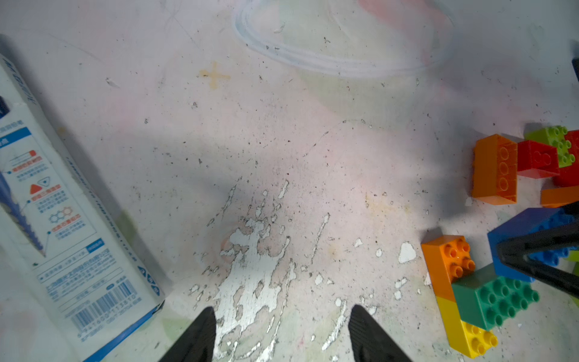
how to center the jaws on the yellow brick near (x=471, y=341)? left or right, up or down, how much
A) left: 16.7 cm, then down: 10.2 cm
B) right: 16.7 cm, then down: 10.2 cm
C) right: 16.7 cm, then up: 10.2 cm
D) left: 16.7 cm, then up: 10.2 cm
-> B
left or right of the jaws: the orange brick near (x=447, y=252)
A) left
B) right
-> B
Ignoring left-right and up-down, how far ahead of the fingers along the tool axis is the green brick near (x=491, y=297)?
A) 4.7 cm
B) 9.8 cm
-> A
